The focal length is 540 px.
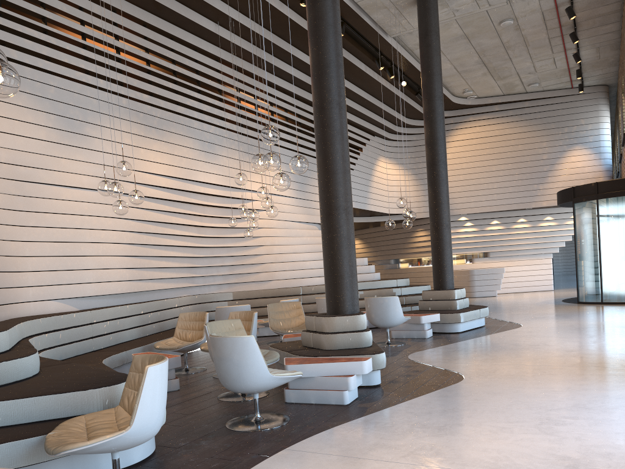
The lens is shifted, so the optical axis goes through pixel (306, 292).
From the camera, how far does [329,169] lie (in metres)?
5.90

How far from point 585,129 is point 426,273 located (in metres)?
6.51

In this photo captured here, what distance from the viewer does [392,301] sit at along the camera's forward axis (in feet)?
26.4

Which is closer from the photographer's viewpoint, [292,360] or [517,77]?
[292,360]

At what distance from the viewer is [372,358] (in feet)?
17.6

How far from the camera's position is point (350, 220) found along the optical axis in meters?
5.99

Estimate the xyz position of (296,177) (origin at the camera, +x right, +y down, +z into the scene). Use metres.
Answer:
(-0.21, -2.61, 12.17)

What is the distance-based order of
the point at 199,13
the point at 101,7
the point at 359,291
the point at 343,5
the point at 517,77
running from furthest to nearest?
1. the point at 517,77
2. the point at 359,291
3. the point at 343,5
4. the point at 199,13
5. the point at 101,7

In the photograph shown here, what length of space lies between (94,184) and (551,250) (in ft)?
50.7

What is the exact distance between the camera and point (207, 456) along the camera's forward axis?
146 inches

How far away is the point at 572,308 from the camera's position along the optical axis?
11.9m

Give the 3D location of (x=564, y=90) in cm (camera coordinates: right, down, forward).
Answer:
(774, -606, 1611)

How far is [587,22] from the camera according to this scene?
457 inches

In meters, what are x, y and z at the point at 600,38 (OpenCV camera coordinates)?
(6.84, -5.91, 12.49)

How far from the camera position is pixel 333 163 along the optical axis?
19.3 feet

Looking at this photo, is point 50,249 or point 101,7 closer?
point 50,249

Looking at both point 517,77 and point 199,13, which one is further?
point 517,77

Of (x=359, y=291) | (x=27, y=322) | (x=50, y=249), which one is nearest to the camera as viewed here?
(x=27, y=322)

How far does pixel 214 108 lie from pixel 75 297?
14.8 ft

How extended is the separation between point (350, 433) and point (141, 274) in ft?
17.5

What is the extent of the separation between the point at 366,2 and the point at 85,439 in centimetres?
938

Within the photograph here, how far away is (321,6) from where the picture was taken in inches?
230

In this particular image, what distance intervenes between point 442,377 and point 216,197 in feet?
19.0
